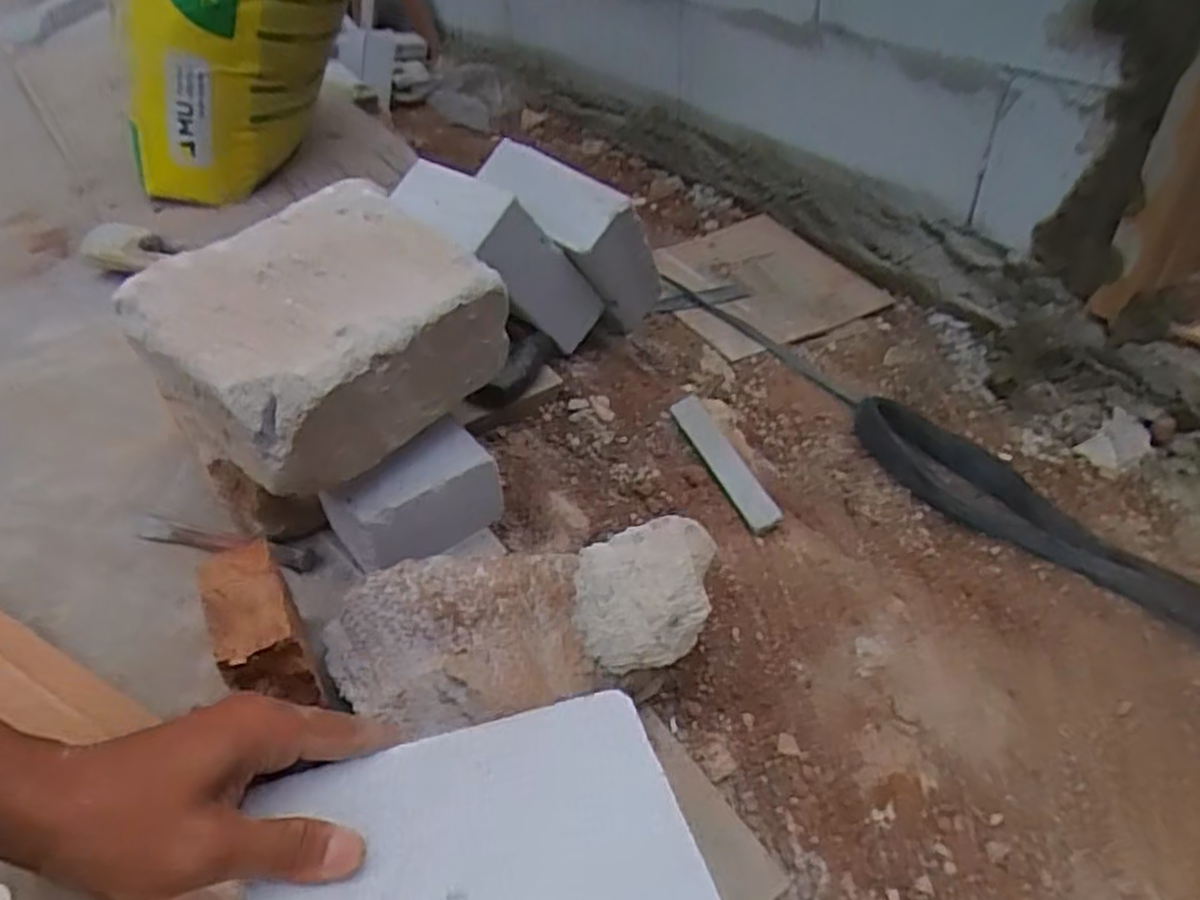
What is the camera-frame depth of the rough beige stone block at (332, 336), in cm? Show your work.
Edge pixels: (185, 432), (474, 255)
True size across the view ~ 25.6 cm
Size in pixels = sqrt((474 - 185)**2 + (432 - 255)**2) = 339 px
Focal length ~ 770 px
Distance = focal length * true size / size in pixels = 770 * 25.6 / 339 = 58.1 cm
